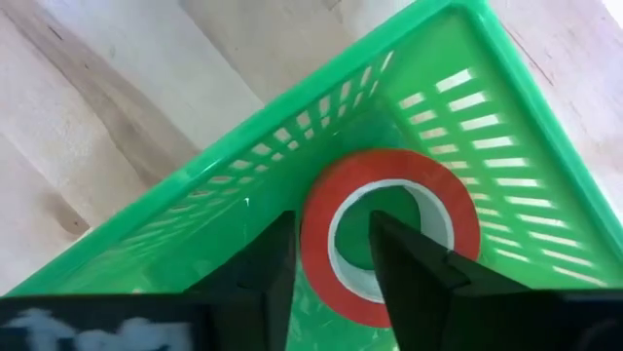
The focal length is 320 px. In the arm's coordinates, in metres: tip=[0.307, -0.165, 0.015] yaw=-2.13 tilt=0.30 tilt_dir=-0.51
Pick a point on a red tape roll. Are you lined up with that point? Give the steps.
Red tape roll: at (373, 170)
Where the gripper would land: (339, 226)
Offset right in the picture ≈ 0.011 m
Offset up in the picture ≈ 0.020 m
Picture right, in the arm's axes = (cos(yaw), sin(yaw)) = (cos(-2.13), sin(-2.13)) = (-0.531, -0.848)
Picture up, in the arm's axes = (-sin(yaw), cos(yaw)) = (0.848, -0.531)
Move = offset right × picture right + offset up × picture up = 0.011 × (-0.531, -0.848) + 0.020 × (0.848, -0.531) = (0.011, -0.020) m
New position = tip + move = (0.307, -0.165) + (0.011, -0.020) = (0.318, -0.185) m
Distance to move = √(0.011² + (-0.020)²) = 0.023 m
Lined up (within 0.02 m)? 0.023 ≥ 0.02, so no
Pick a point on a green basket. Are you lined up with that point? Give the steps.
Green basket: at (435, 59)
Where the gripper would land: (339, 226)
Offset right in the picture ≈ 0.025 m
Offset up in the picture ≈ 0.051 m
Picture right, in the arm's axes = (cos(yaw), sin(yaw)) = (cos(-2.13), sin(-2.13)) = (-0.531, -0.848)
Picture up, in the arm's axes = (-sin(yaw), cos(yaw)) = (0.848, -0.531)
Move = offset right × picture right + offset up × picture up = 0.025 × (-0.531, -0.848) + 0.051 × (0.848, -0.531) = (0.030, -0.048) m
New position = tip + move = (0.307, -0.165) + (0.030, -0.048) = (0.337, -0.213) m
Distance to move = √(0.030² + (-0.048)²) = 0.057 m
Lined up (within 0.02 m)? 0.057 ≥ 0.02, so no
